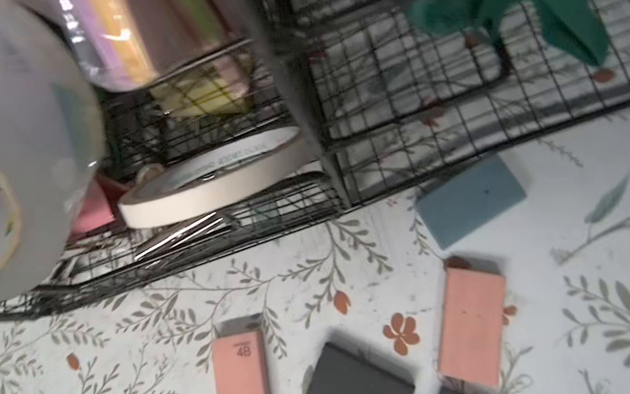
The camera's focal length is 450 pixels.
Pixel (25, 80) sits 15.0 centimeters from the camera.
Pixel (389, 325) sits 21.8 centimeters from the camera.
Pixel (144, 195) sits 18.2 centimeters from the camera.
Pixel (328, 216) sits 23.1 centimeters from the camera.
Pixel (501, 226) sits 21.7 centimeters from the camera.
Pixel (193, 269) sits 24.5 centimeters from the camera.
